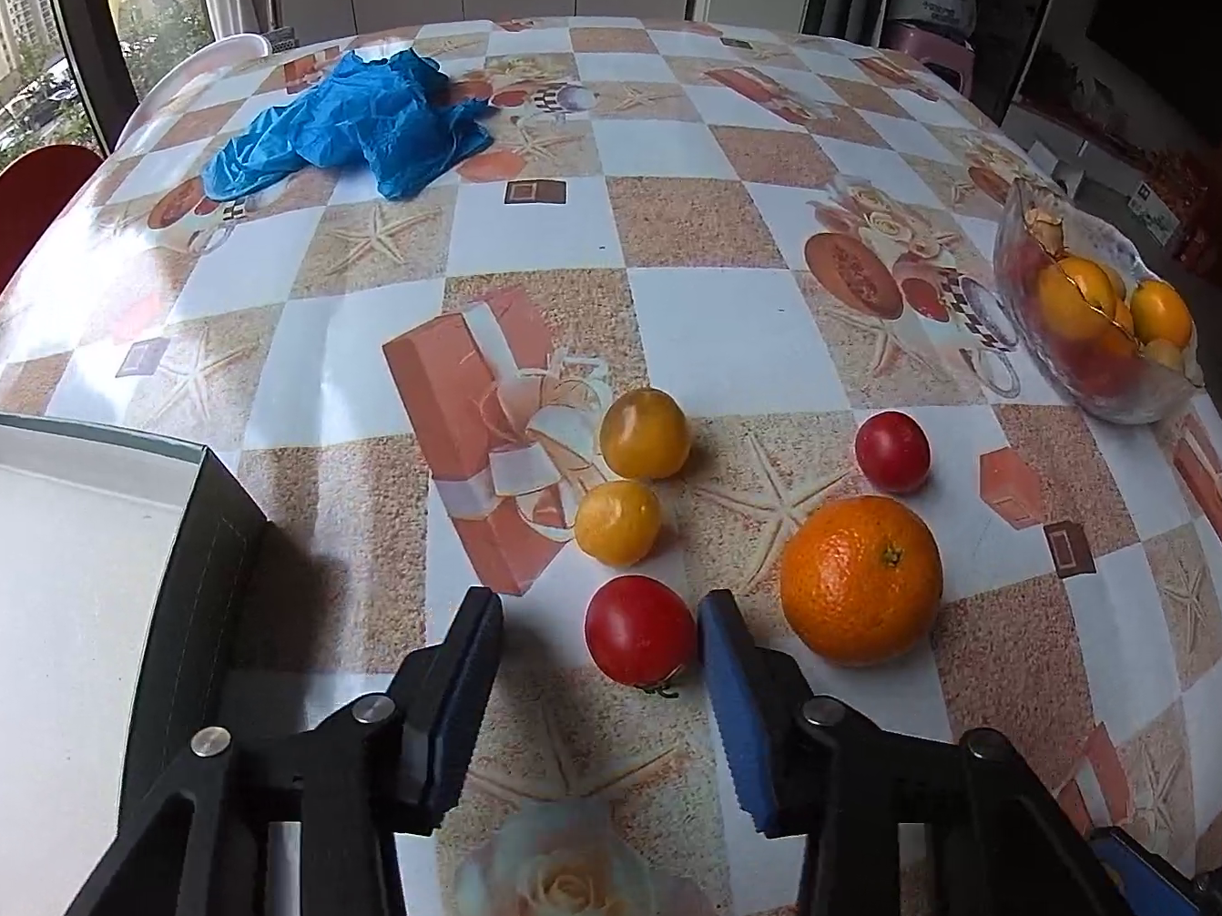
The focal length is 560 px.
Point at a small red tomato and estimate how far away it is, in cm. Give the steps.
Pixel: (637, 624)
Endpoints: (588, 607), (693, 659)
Size in pixels = √((693 − 588)² + (659 − 607)²) = 117 px
Real size ≈ 2.5 cm
Distance from the camera = focal length × real size ÷ size in pixels = 560 × 2.5 ÷ 117 = 12.0 cm
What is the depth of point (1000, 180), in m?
0.279
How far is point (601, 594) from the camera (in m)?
0.117
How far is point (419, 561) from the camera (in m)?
0.133
